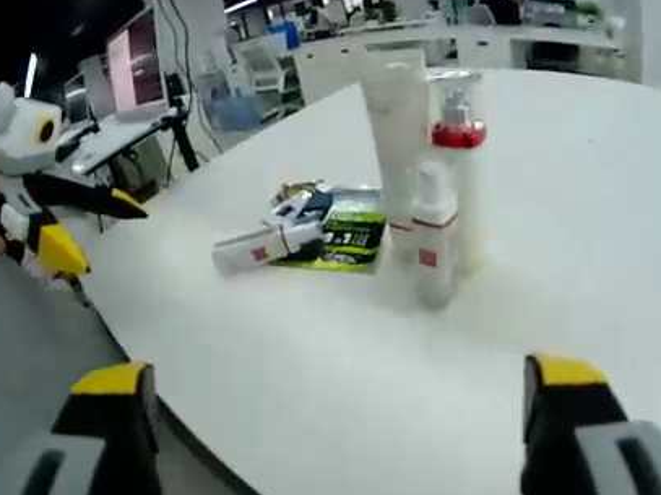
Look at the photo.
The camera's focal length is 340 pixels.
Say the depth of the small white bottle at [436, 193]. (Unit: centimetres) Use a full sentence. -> The range from the camera to the small white bottle at [436, 193] is 21.4cm.
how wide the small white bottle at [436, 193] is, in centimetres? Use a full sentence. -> The width of the small white bottle at [436, 193] is 2.9cm.
